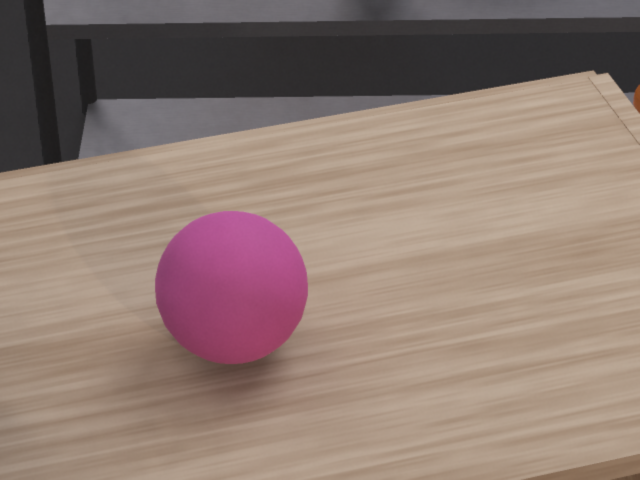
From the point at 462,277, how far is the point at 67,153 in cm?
182.3

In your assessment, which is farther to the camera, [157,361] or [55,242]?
[55,242]

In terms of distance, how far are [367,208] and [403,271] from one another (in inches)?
1.25

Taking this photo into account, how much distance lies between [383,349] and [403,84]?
1.94 m

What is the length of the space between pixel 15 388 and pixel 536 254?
150mm

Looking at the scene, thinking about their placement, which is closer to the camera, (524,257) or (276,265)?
(276,265)

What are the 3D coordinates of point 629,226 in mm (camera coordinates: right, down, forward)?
(89, -4, 559)

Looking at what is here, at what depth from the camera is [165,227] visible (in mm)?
562

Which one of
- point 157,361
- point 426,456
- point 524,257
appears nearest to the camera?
point 426,456

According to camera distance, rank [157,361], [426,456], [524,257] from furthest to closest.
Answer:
[524,257] → [157,361] → [426,456]

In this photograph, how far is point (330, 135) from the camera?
0.60 meters

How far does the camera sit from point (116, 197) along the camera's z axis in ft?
1.88

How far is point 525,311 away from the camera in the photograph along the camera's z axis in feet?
1.73

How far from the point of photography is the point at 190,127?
233.7 cm

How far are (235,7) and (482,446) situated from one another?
1.55 m

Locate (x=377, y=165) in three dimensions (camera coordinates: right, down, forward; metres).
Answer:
(0.017, -0.022, 0.585)

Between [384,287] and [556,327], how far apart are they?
4.9 cm

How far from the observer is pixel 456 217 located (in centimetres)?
56.3

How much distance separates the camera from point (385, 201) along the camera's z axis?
1.871 ft

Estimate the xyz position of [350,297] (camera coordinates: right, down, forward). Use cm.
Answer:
(0.8, 1.6, 53.4)

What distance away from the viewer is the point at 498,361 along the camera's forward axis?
0.51m

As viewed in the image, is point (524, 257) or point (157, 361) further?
point (524, 257)

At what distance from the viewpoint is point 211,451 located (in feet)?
1.59
